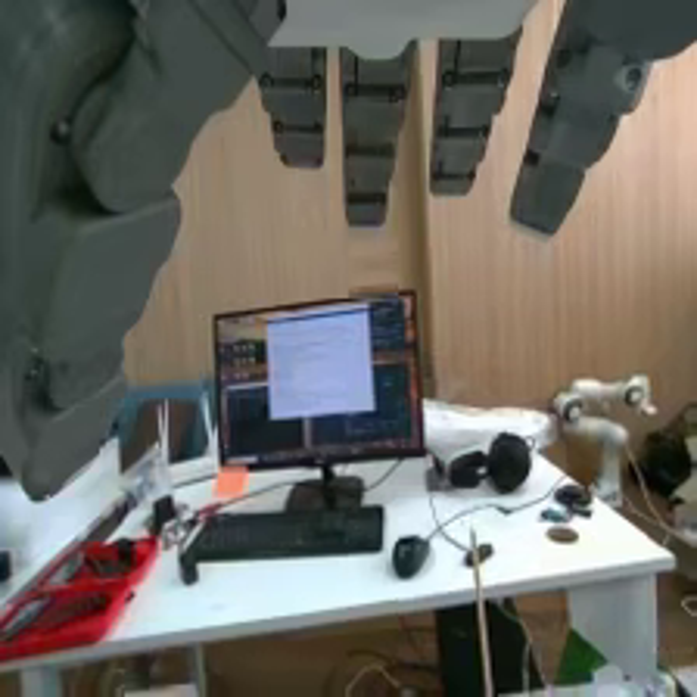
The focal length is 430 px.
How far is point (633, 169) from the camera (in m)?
2.680
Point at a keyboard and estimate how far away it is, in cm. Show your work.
Position in the image: (287, 533)
Edge pixels: (196, 540), (385, 528)
Size in the image = √((385 − 196)² + (540 − 528)²) = 189 px
Physical size ≈ 43.1 cm
Depth = focal length × physical size / size in the image = 430 × 43.1 / 189 = 98.1 cm
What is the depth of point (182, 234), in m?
2.768
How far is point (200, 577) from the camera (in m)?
0.866
